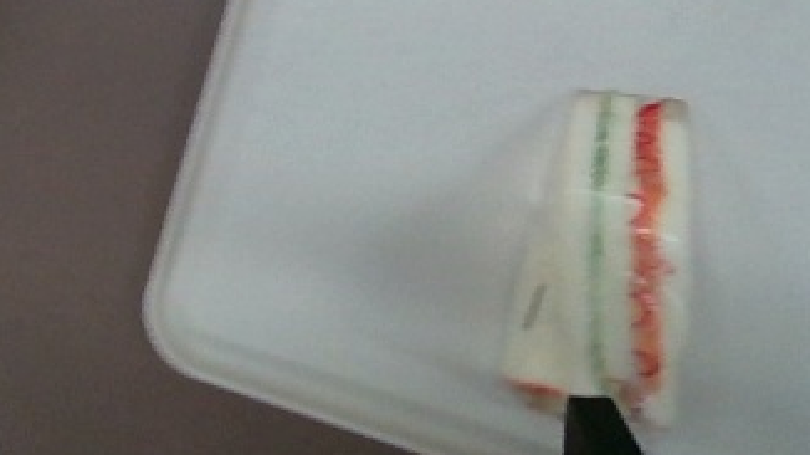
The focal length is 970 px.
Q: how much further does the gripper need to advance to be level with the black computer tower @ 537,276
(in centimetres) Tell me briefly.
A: I'd need a view that shows the black computer tower, and this one doesn't.
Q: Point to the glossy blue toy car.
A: I can't tell, because I don't see any glossy blue toy car.
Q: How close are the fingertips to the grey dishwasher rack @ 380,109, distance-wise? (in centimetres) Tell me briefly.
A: I don't see the grey dishwasher rack anywhere in the frame.
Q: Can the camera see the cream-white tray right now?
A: Yes
